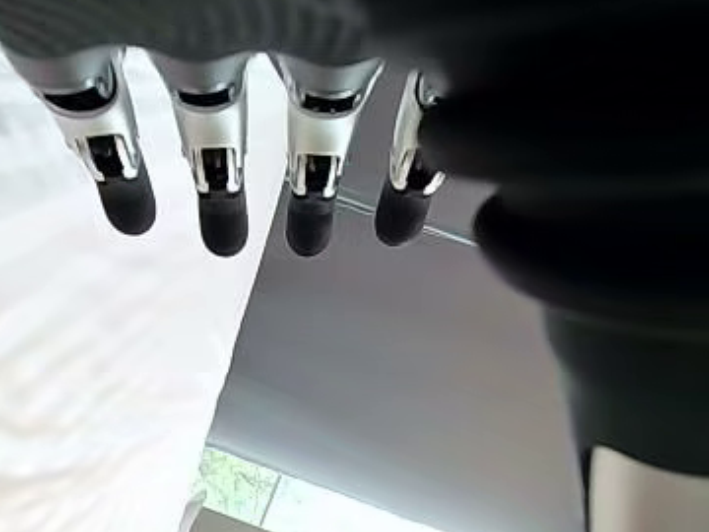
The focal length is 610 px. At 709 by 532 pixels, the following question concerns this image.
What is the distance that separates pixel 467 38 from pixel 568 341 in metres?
0.038

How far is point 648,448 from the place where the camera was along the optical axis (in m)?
0.080

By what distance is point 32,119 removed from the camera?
1.234 feet

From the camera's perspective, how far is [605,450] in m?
0.086

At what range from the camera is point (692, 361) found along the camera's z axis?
71mm

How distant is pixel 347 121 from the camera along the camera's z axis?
15.7 cm

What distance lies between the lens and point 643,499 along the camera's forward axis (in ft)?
0.281

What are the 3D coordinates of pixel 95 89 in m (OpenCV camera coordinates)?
(-0.048, -0.032, 0.118)

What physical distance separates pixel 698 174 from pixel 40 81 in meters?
0.098

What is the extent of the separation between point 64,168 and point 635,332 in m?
0.393

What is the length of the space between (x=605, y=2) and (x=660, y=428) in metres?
0.049

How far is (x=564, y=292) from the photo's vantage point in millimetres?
75

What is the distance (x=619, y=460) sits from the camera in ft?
0.277

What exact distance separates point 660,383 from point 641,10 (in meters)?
0.040

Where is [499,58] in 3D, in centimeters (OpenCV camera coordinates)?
(1.4, -2.0, 6.6)

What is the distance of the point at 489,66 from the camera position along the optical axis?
0.067 metres

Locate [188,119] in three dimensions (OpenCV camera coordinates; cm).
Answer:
(-3.9, -3.4, 15.0)
